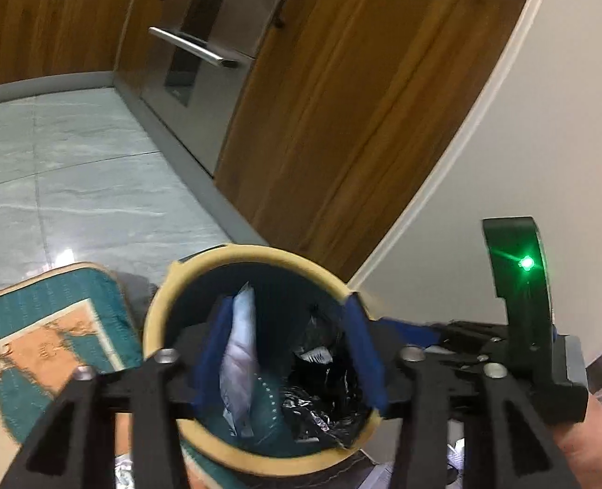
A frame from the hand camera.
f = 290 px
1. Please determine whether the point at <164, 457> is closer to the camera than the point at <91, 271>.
Yes
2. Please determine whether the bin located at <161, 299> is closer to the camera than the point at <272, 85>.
Yes
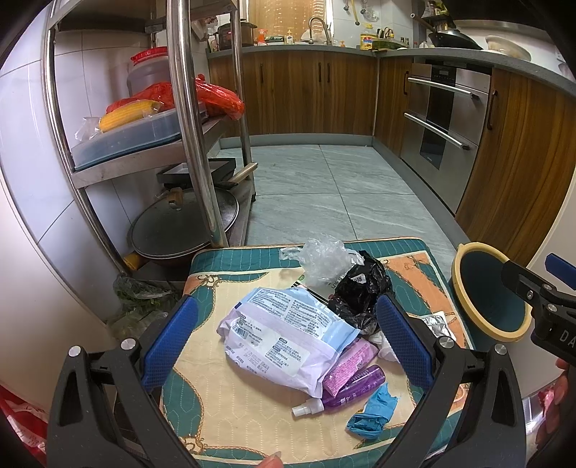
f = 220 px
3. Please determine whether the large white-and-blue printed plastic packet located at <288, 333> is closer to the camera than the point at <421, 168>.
Yes
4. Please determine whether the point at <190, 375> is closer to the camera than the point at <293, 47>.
Yes
